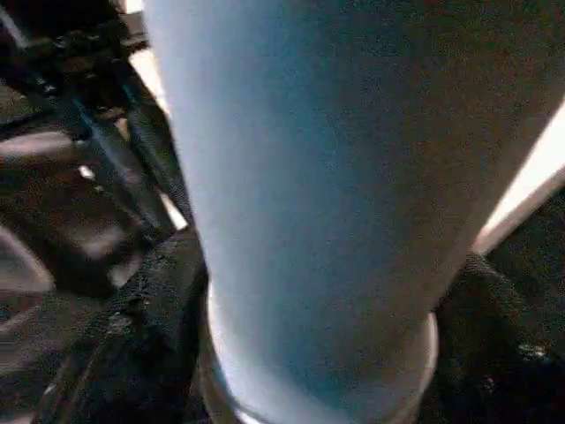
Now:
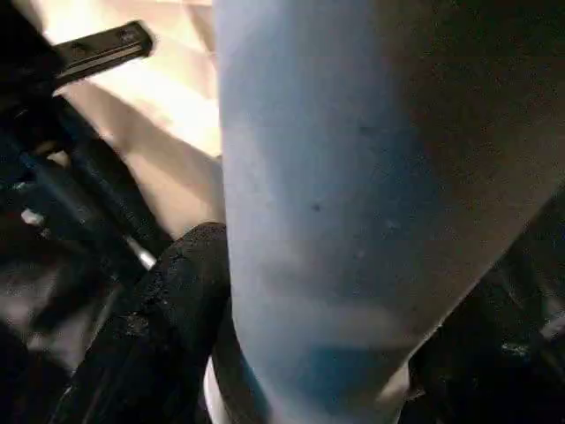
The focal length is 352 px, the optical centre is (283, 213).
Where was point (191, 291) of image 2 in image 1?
on the gripper
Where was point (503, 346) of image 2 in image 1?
on the gripper
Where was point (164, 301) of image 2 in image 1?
on the gripper
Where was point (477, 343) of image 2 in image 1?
on the gripper
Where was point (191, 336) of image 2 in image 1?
on the gripper
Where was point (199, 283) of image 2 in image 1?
on the gripper
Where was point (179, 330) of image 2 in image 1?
on the gripper
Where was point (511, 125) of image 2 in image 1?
on the gripper
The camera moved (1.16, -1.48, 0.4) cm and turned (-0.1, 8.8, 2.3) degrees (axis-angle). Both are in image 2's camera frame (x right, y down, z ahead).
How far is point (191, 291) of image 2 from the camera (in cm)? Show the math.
Same point in image 1: it moves with the camera, so can't triangulate
Depth by eye: about 7.6 cm
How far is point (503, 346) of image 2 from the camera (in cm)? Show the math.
Same point in image 1: it moves with the camera, so can't triangulate
Depth by eye: about 6.3 cm
